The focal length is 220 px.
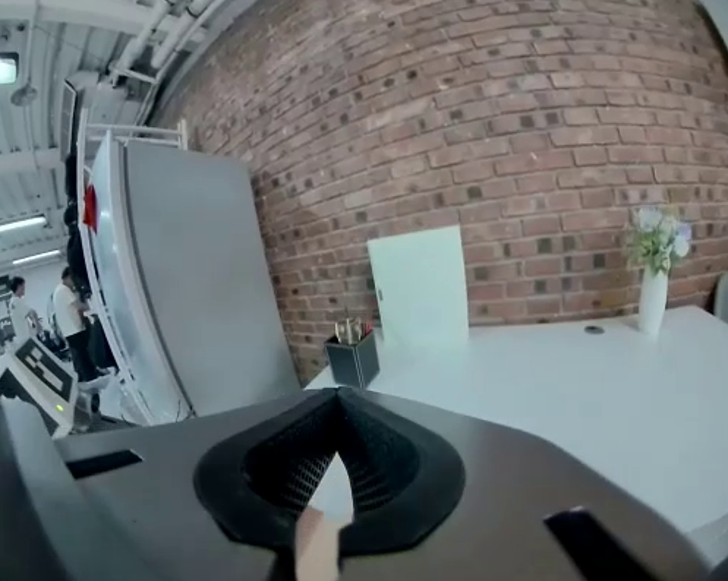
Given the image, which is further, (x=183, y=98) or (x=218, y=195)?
(x=183, y=98)

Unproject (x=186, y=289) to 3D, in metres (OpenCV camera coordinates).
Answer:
(-0.525, 0.003, 0.546)

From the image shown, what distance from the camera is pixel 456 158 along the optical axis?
559mm

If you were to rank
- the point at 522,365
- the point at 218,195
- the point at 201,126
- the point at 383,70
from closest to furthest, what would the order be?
1. the point at 522,365
2. the point at 383,70
3. the point at 218,195
4. the point at 201,126

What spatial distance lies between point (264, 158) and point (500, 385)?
43.46 inches

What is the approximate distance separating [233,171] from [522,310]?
111.7 centimetres

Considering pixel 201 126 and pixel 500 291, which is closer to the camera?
pixel 500 291

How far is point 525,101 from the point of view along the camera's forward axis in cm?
42.7

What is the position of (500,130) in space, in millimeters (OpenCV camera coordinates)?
(392, -438, 486)

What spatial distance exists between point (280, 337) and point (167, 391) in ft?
1.61

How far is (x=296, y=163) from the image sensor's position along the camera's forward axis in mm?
749

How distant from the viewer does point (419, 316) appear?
60.8 centimetres

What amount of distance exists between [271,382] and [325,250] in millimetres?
587

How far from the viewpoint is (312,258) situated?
84.8 cm

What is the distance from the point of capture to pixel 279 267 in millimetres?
930

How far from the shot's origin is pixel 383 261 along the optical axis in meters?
0.60

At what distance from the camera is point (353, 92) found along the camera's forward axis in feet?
1.93

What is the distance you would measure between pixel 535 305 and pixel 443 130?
585 millimetres

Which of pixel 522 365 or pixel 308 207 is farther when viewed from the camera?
pixel 308 207

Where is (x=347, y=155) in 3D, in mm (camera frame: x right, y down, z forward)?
(-49, -455, 671)

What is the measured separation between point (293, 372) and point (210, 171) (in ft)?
2.97

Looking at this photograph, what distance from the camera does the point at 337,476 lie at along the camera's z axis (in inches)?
11.34

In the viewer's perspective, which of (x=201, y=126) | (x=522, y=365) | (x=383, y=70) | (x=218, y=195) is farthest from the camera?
(x=201, y=126)
